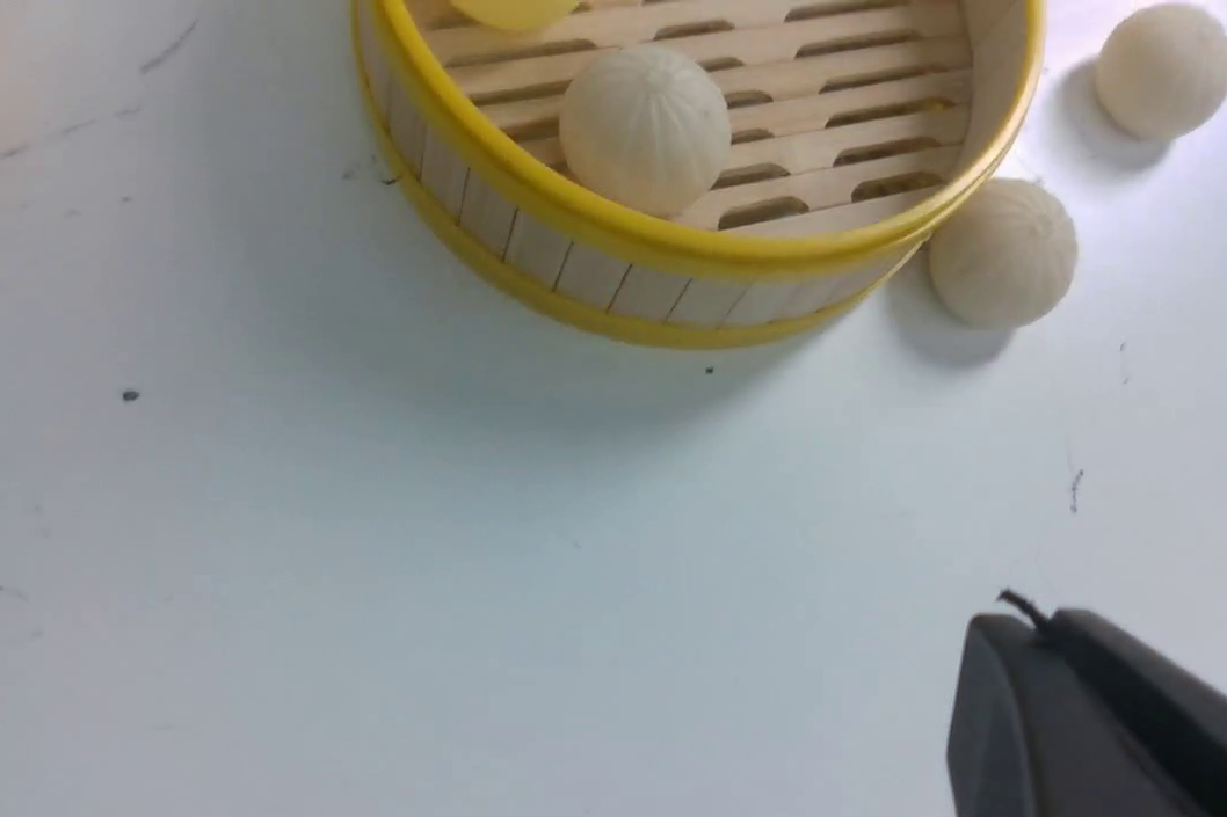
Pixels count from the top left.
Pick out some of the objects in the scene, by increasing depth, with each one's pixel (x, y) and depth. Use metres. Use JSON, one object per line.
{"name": "white ball", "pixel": [646, 129], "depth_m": 0.302}
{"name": "white ball", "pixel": [1007, 256], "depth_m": 0.349}
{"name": "yellow round basket", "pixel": [861, 126], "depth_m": 0.356}

